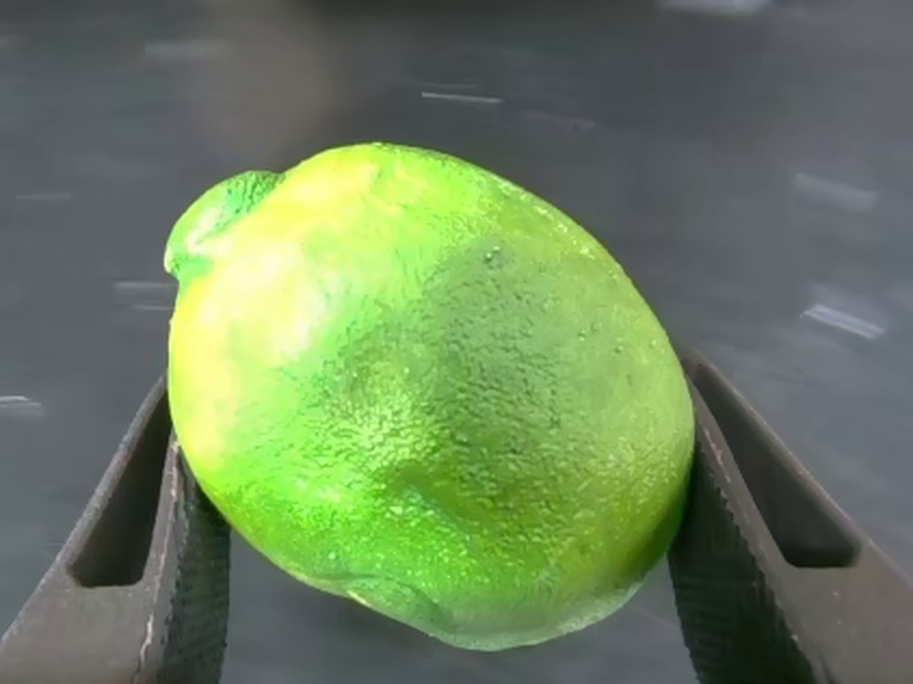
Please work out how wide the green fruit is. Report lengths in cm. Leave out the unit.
6.8

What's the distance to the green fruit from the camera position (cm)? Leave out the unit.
7.3

